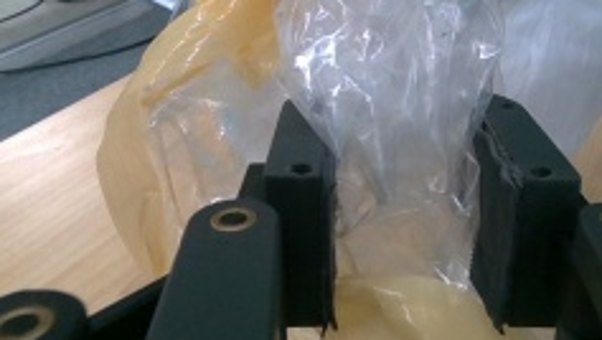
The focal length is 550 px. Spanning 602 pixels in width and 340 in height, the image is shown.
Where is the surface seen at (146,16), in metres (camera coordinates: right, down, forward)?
(-0.500, -0.503, 1.843)

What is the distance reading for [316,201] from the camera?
0.268 feet

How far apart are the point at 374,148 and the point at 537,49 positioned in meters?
0.14

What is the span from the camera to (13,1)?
1932 mm

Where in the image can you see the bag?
(384, 57)

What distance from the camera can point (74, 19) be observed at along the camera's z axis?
72.41 inches

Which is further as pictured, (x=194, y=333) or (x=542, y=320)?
(x=542, y=320)

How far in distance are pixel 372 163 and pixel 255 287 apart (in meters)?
0.04

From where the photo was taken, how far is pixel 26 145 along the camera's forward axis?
51.0cm

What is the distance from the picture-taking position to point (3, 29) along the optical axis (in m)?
1.80

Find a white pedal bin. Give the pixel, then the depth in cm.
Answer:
(575, 6), 20.0 cm

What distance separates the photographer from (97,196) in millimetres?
463

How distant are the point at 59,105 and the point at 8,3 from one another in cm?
63.0

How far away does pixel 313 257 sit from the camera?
85 millimetres

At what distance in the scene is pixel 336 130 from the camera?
94 mm

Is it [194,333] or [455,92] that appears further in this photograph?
[455,92]

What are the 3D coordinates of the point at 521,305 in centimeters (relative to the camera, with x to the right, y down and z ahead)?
(3.5, 2.2, 8.5)

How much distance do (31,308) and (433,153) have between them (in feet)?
0.21
